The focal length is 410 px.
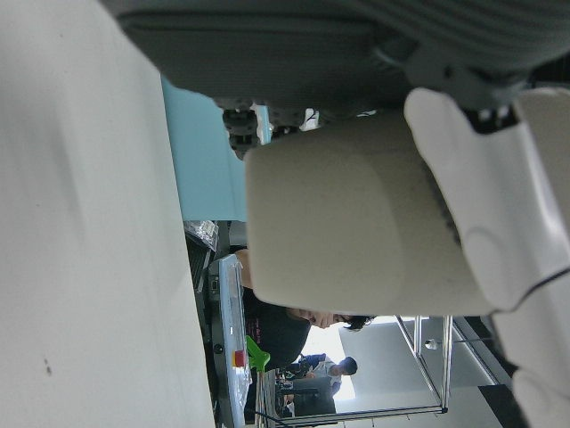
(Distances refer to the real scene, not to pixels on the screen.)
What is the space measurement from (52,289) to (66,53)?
156 millimetres

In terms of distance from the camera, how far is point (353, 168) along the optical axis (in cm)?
10.7

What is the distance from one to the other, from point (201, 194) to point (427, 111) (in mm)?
465

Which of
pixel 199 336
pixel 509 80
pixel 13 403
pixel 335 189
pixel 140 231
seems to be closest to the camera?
pixel 509 80

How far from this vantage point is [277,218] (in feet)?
0.367

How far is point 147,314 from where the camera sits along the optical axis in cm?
38.5

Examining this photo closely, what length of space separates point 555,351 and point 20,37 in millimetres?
276

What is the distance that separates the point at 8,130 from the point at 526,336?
9.46 inches

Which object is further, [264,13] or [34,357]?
[34,357]

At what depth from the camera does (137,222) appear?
14.85 inches

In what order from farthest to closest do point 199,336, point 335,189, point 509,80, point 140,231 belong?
point 199,336 → point 140,231 → point 335,189 → point 509,80

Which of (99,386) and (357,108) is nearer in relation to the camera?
(357,108)

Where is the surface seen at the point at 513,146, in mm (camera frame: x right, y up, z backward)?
(39, 11, -70)

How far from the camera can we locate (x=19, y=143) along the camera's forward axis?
0.219 m

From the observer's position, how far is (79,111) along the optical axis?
0.286 metres

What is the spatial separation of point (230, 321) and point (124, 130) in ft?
1.516

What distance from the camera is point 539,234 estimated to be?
0.229ft

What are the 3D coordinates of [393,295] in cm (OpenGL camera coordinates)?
(2.8, -2.2, -10.7)

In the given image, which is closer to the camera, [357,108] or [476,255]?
[476,255]

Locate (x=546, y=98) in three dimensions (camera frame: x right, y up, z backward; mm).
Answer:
(64, 28, -102)

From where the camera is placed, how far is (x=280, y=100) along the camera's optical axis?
10.0cm

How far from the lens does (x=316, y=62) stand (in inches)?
3.31

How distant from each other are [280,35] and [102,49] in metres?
0.311
